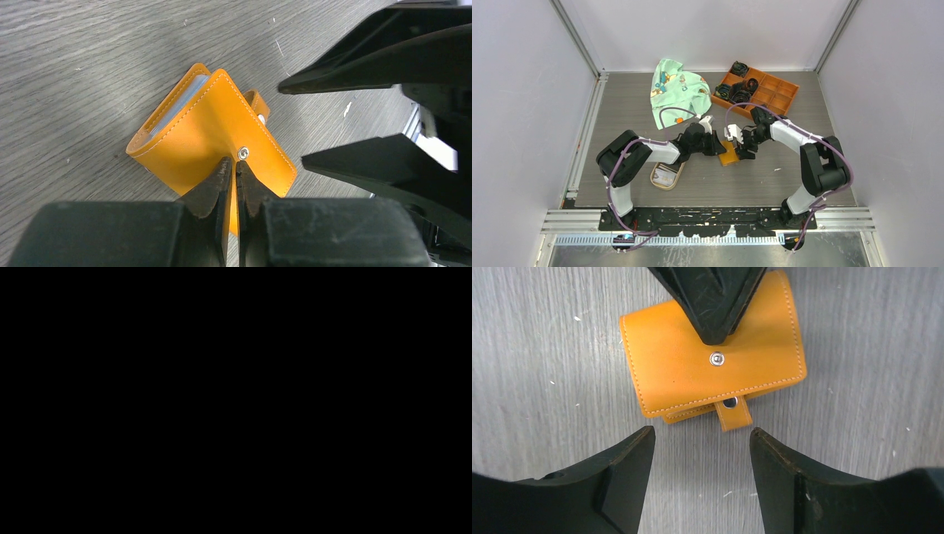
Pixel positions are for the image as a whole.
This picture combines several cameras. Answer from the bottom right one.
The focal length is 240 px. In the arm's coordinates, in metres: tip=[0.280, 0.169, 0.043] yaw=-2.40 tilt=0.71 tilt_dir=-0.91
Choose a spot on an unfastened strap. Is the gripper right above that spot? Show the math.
Unfastened strap: pixel (732, 413)
Going straight down, the gripper lands at: (698, 420)
Offset right in the image ~ 0.021 m
Offset up in the image ~ 0.010 m
Image right, in the arm's axes = (cos(yaw), sin(yaw)) = (cos(-2.40), sin(-2.40)) = (-0.737, -0.675)
Image up, in the arm's axes = (-sin(yaw), cos(yaw)) = (0.675, -0.737)
Move = offset right * image right + offset up * image up = 0.021 * (-0.737, -0.675) + 0.010 * (0.675, -0.737) = (-0.009, -0.022) m
Target = tip + move = (0.280, 0.169) + (-0.009, -0.022) = (0.271, 0.147) m
Length of the move = sqrt((-0.009)**2 + (-0.022)**2) = 0.024 m
Lined up (within 0.02 m)? 0.024 >= 0.02, so no
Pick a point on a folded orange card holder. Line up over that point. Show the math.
Folded orange card holder: pixel (666, 372)
Going straight down, the gripper lands at: (698, 420)
Offset right in the image ~ -0.019 m
Offset up in the image ~ 0.037 m
Image right, in the arm's axes = (cos(yaw), sin(yaw)) = (cos(-2.40), sin(-2.40)) = (-0.737, -0.675)
Image up, in the arm's axes = (-sin(yaw), cos(yaw)) = (0.675, -0.737)
Move = offset right * image right + offset up * image up = -0.019 * (-0.737, -0.675) + 0.037 * (0.675, -0.737) = (0.039, -0.014) m
Target = tip + move = (0.280, 0.169) + (0.039, -0.014) = (0.319, 0.155) m
Length of the move = sqrt(0.039**2 + (-0.014)**2) = 0.041 m
Lined up before moving (within 0.02 m)? 0.041 >= 0.02, so no
